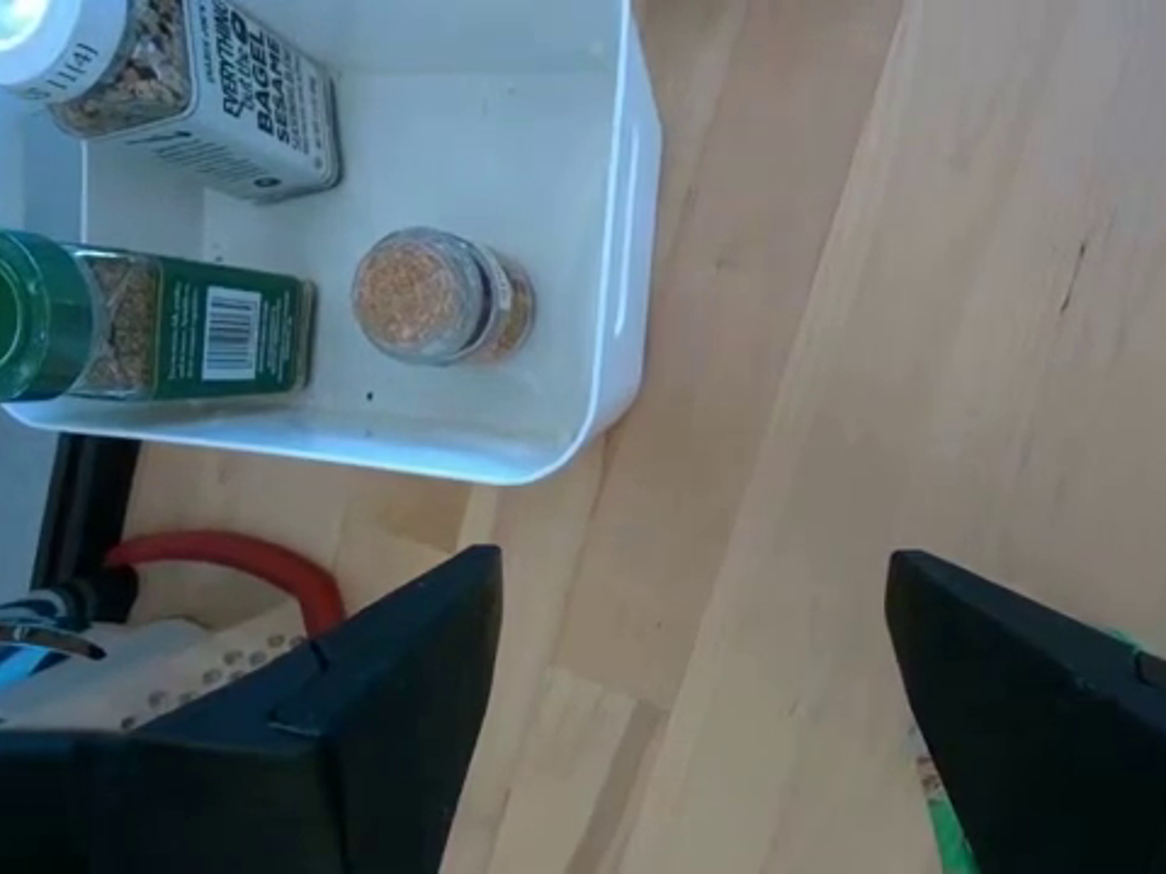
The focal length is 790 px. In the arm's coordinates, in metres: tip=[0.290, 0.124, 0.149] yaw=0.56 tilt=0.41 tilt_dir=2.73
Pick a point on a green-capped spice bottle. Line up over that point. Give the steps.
Green-capped spice bottle: at (59, 319)
Spot straight below the gripper: (765, 495)
Error right in the image ≈ -0.166 m
Error up in the image ≈ 0.050 m
Image right, in the arm's axes = (cos(yaw), sin(yaw)) = (cos(0.56), sin(0.56)) = (0.847, 0.531)
Image up, in the arm's axes = (-sin(yaw), cos(yaw)) = (-0.531, 0.847)
Move = error right × image right + error up × image up = -0.166 × (0.847, 0.531) + 0.050 × (-0.531, 0.847) = (-0.167, -0.046) m
Target = tip + move = (0.290, 0.124) + (-0.167, -0.046) = (0.123, 0.078) m
Length of the move = √((-0.167)² + (-0.046)²) = 0.173 m
Lined up before the move (within 0.02 m)? 0.173 ≥ 0.02, so no
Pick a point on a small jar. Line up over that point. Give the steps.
Small jar: at (443, 292)
Spot straight below the gripper: (765, 495)
Error right in the image ≈ -0.084 m
Error up in the image ≈ 0.061 m
Image right, in the arm's axes = (cos(yaw), sin(yaw)) = (cos(0.56), sin(0.56)) = (0.847, 0.531)
Image up, in the arm's axes = (-sin(yaw), cos(yaw)) = (-0.531, 0.847)
Move = error right × image right + error up × image up = -0.084 × (0.847, 0.531) + 0.061 × (-0.531, 0.847) = (-0.104, 0.007) m
Target = tip + move = (0.290, 0.124) + (-0.104, 0.007) = (0.186, 0.131) m
Length of the move = √((-0.104)² + 0.007²) = 0.104 m
Lined up before the move (within 0.02 m)? 0.104 ≥ 0.02, so no
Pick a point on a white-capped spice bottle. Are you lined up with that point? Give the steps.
White-capped spice bottle: at (166, 76)
Spot straight below the gripper: (765, 495)
Error right in the image ≈ -0.153 m
Error up in the image ≈ 0.118 m
Image right, in the arm's axes = (cos(yaw), sin(yaw)) = (cos(0.56), sin(0.56)) = (0.847, 0.531)
Image up, in the arm's axes = (-sin(yaw), cos(yaw)) = (-0.531, 0.847)
Move = error right × image right + error up × image up = -0.153 × (0.847, 0.531) + 0.118 × (-0.531, 0.847) = (-0.192, 0.019) m
Target = tip + move = (0.290, 0.124) + (-0.192, 0.019) = (0.098, 0.143) m
Length of the move = √((-0.192)² + 0.019²) = 0.193 m
Lined up (within 0.02 m)? 0.193 ≥ 0.02, so no
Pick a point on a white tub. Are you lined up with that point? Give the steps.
White tub: at (496, 105)
Spot straight below the gripper: (765, 495)
Error right in the image ≈ -0.091 m
Error up in the image ≈ 0.136 m
Image right, in the arm's axes = (cos(yaw), sin(yaw)) = (cos(0.56), sin(0.56)) = (0.847, 0.531)
Image up, in the arm's axes = (-sin(yaw), cos(yaw)) = (-0.531, 0.847)
Move = error right × image right + error up × image up = -0.091 × (0.847, 0.531) + 0.136 × (-0.531, 0.847) = (-0.149, 0.067) m
Target = tip + move = (0.290, 0.124) + (-0.149, 0.067) = (0.141, 0.191) m
Length of the move = √((-0.149)² + 0.067²) = 0.163 m
Lined up (within 0.02 m)? 0.163 ≥ 0.02, so no
